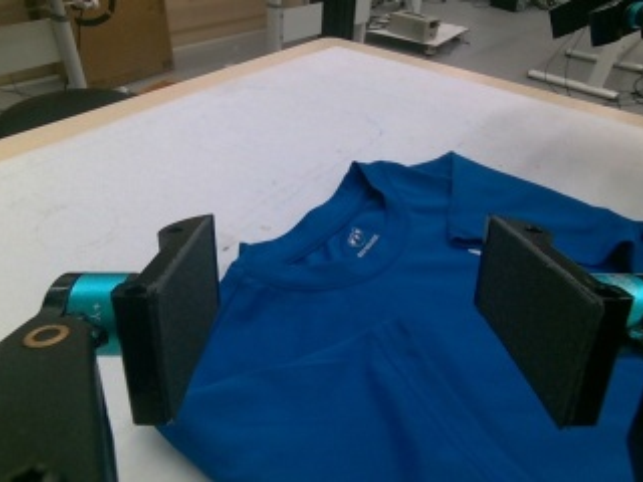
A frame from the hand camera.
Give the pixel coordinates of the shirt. (366, 352)
